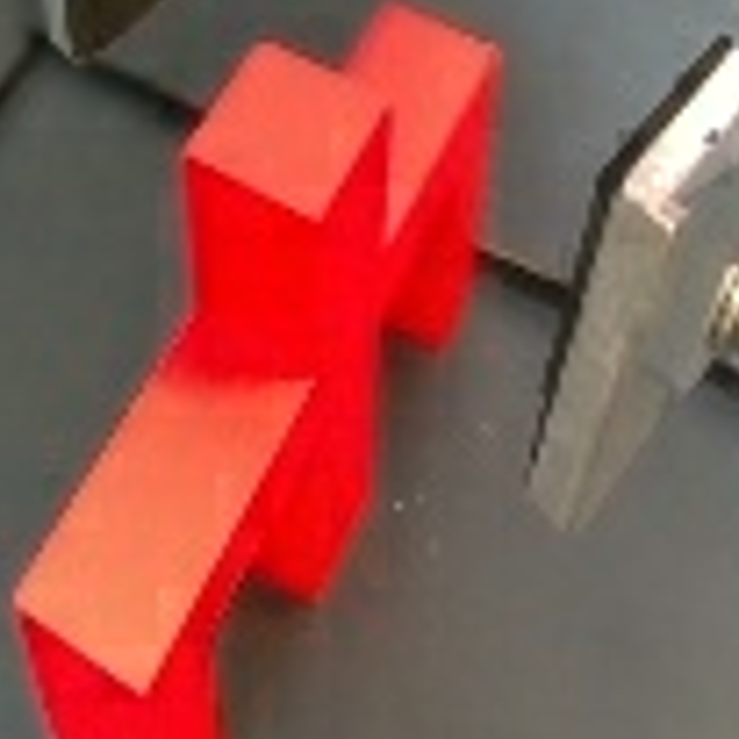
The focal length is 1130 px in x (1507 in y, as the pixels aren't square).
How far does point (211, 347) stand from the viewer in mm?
233

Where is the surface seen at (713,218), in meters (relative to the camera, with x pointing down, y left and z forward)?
(-0.011, -0.034, 0.116)

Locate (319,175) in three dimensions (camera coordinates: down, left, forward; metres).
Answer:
(-0.027, 0.010, 0.212)

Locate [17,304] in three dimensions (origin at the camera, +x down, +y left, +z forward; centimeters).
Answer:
(-1.4, 10.5, 32.7)

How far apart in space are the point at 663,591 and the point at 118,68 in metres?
0.211

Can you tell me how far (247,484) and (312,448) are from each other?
31 millimetres

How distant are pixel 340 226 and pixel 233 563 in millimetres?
53

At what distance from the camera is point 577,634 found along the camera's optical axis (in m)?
0.283

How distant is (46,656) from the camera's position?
208mm

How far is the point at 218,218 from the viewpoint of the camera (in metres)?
0.220

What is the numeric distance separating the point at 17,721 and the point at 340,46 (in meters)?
0.178

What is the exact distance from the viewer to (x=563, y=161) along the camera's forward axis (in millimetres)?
328

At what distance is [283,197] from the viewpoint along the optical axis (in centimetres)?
20.9

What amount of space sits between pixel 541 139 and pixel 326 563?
0.115 meters

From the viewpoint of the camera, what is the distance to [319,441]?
0.806 feet

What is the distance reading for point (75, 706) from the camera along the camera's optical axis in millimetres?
214

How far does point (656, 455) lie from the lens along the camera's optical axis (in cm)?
31.1

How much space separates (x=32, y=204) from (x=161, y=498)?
160mm
